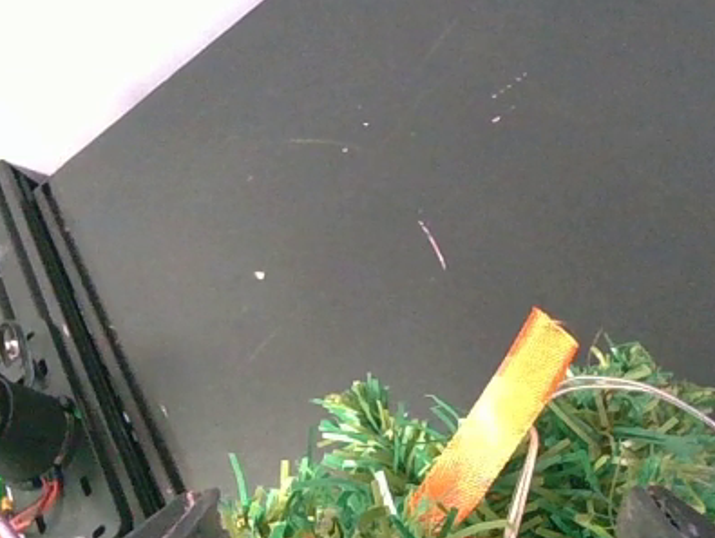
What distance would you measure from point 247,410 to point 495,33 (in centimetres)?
32.8

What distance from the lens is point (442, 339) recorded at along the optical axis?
438 millimetres

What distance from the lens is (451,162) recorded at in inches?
19.46

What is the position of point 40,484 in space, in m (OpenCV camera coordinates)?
(-0.217, 0.148, 0.497)

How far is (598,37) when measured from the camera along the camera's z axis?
1.604 feet

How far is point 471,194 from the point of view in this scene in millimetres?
477

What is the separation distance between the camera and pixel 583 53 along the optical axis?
0.489m

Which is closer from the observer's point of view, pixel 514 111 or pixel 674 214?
pixel 674 214

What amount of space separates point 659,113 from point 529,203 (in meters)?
0.102

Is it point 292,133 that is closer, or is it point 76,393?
point 76,393

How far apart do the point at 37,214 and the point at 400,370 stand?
402 millimetres

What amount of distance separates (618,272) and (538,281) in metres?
0.047

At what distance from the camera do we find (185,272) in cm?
55.1

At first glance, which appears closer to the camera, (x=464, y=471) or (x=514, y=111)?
(x=464, y=471)

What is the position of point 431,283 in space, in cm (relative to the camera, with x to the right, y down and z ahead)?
(4.9, 0.9, 45.9)

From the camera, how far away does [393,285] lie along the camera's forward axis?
0.470m

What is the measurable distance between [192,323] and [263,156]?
0.144 metres

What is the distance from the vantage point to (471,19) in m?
0.545

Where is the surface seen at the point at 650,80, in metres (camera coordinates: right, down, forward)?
(0.194, -0.125, 0.457)

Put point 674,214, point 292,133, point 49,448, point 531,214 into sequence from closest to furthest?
point 674,214, point 531,214, point 49,448, point 292,133

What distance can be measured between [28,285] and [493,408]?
0.543m

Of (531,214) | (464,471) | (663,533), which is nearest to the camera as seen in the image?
(663,533)

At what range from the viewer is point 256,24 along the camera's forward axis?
0.646 metres
